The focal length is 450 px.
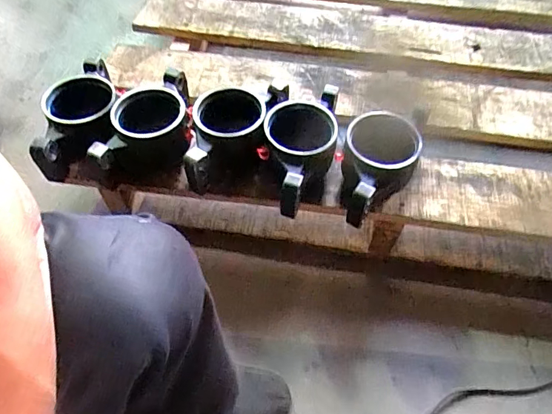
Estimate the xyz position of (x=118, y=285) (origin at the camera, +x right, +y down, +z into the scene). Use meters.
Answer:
(-0.093, 0.046, 0.267)

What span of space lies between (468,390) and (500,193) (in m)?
0.324

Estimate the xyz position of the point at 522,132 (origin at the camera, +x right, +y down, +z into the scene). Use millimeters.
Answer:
(477, -144, 863)

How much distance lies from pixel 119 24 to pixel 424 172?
0.901m

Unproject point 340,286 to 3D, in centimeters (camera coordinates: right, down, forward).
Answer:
(11.4, 14.1, 79.4)

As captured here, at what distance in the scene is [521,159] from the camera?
3.041 ft

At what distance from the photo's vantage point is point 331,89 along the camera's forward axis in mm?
764

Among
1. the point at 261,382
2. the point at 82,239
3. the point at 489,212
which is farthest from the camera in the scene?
the point at 489,212

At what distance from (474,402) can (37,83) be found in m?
1.119

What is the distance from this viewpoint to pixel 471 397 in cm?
68.1

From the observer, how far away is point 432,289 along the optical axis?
790mm

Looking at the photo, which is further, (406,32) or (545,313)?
(406,32)

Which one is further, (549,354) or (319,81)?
(319,81)

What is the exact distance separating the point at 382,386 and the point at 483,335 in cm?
19.4

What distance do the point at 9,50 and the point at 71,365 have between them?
1.167 m

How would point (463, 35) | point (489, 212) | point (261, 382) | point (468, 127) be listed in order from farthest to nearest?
point (463, 35)
point (468, 127)
point (489, 212)
point (261, 382)

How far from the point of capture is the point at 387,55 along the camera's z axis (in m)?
1.008

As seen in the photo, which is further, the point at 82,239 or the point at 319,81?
the point at 319,81

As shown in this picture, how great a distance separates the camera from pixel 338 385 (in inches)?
27.60

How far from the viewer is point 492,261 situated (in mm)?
802

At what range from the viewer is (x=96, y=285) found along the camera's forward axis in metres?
0.265

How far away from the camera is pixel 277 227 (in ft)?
2.752

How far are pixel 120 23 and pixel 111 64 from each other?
13.97 inches
